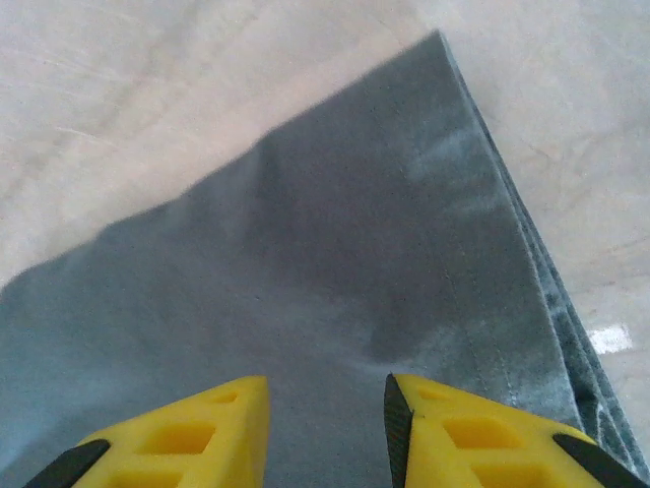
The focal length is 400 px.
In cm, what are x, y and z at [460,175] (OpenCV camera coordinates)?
(3.9, -1.9, 11.0)

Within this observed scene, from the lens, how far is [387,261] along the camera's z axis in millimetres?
124

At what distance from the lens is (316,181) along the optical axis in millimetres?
125

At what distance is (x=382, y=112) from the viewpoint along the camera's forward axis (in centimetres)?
11.4

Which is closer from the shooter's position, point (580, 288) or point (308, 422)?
point (580, 288)

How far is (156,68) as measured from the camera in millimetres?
134

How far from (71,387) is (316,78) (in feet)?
0.536

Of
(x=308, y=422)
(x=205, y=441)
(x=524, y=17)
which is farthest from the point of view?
(x=308, y=422)

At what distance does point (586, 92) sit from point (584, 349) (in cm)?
7.5

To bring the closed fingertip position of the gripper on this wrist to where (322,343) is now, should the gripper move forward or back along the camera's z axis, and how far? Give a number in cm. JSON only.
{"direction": "forward", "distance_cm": 4.8}

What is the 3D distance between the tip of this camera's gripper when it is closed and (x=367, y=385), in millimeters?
52

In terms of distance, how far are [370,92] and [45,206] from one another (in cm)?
14.0

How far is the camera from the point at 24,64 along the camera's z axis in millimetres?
147

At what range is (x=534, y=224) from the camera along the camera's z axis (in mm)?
114

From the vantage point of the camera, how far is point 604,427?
0.119 metres

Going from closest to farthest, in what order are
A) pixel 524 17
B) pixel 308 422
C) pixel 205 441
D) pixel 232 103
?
pixel 205 441 < pixel 524 17 < pixel 232 103 < pixel 308 422

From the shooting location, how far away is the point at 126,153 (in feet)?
0.479

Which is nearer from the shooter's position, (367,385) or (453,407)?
(453,407)

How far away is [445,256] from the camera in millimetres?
117

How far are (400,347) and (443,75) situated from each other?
82mm

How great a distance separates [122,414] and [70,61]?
0.462 ft

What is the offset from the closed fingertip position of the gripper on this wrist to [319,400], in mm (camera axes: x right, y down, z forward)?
(-2, 23, 57)

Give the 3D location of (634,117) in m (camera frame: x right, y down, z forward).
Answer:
(0.081, -0.033, 0.102)

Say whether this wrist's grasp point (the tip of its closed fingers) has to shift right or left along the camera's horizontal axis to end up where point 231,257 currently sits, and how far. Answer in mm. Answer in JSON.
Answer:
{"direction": "left", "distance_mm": 33}

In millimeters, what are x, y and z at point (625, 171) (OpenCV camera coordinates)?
(82, -20, 106)

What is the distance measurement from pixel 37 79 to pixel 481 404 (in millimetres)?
180

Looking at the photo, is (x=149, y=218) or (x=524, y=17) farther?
(x=149, y=218)
